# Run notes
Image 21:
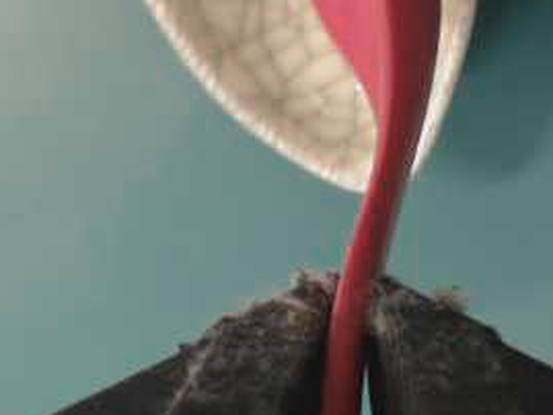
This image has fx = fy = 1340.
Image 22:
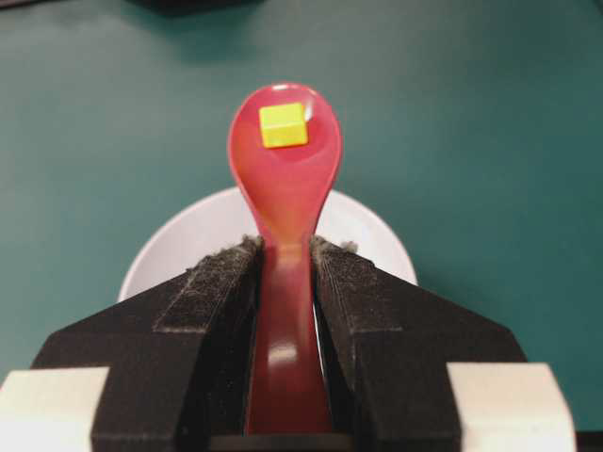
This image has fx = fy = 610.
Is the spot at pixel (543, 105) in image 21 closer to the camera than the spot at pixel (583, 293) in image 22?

Yes.

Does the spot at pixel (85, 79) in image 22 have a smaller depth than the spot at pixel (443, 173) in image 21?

No.

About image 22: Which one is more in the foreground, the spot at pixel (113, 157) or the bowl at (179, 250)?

The bowl at (179, 250).

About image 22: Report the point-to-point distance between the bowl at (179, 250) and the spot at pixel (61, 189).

~6.2 in.

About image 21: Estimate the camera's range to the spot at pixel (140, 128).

~11.0 in.

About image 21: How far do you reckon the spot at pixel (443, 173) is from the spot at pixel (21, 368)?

~4.1 in.

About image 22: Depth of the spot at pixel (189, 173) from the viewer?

~18.1 in.

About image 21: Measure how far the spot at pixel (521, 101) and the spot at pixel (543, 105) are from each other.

~0.2 in.

